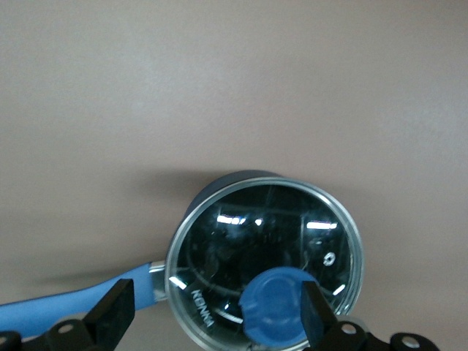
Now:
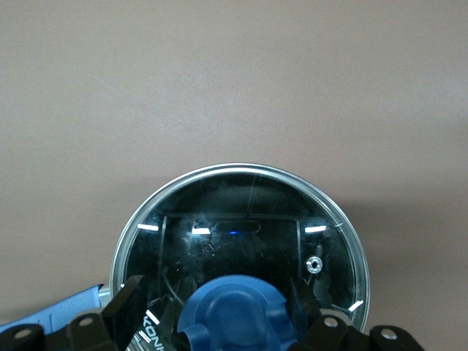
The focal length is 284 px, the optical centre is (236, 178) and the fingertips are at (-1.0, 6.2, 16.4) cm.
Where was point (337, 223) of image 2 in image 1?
[343, 224]
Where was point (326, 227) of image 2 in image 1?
[331, 225]
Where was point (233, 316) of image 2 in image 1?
[277, 292]
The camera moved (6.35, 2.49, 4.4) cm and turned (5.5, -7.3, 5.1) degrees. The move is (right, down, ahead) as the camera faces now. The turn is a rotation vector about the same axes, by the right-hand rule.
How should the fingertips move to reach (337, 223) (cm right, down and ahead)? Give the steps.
Same point in image 1: (343, 224)
Lens distortion: small
Without the rotation = (343, 224) rotated by (-5.5, 7.3, -5.1) degrees = (395, 244)
Disparity in x = 395 - 337 = 58 px
Pixels from centre = 395 - 236 = 159 px
Depth = (focal length * move right - pixels from centre * move ahead) / disparity = (284 * 6.35 - 159 * 4.4) / 58 = (1803.4 - 699.6) / 58 = 1103.8 / 58 = 19.0 cm
Right of the camera = (x - centre x) * depth / focal length = (337 - 236) * 19.0 / 284 = 6.8 cm
Down from the camera = (y - centre y) * depth / focal length = (223 - 178) * 19.0 / 284 = 3.0 cm
Offset = (right, down, depth) - fingertips = (6.8, 3.0, 19.0) - (-1.0, 6.2, 16.4) = (7.8, -3.2, 2.6) cm
Between the fingers? no
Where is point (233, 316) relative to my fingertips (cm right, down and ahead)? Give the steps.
Same point in image 1: (277, 292)
Lens distortion: small
Without the rotation = (277, 292) rotated by (-5.5, 7.3, -5.1) degrees = (330, 323)
Disparity in x = 330 - 233 = 97 px
Pixels from centre = 330 - 236 = 94 px
Depth = (focal length * move right - pixels from centre * move ahead) / disparity = (284 * 6.35 - 94 * 4.4) / 97 = (1803.4 - 413.6) / 97 = 1389.8 / 97 = 14.3 cm
Right of the camera = (x - centre x) * depth / focal length = (233 - 236) * 14.3 / 284 = -0.2 cm
Down from the camera = (y - centre y) * depth / focal length = (316 - 178) * 14.3 / 284 = 6.9 cm
Offset = (right, down, depth) - fingertips = (-0.2, 6.9, 14.3) - (-1.0, 6.2, 16.4) = (0.8, 0.7, -2.1) cm
Between the fingers? yes
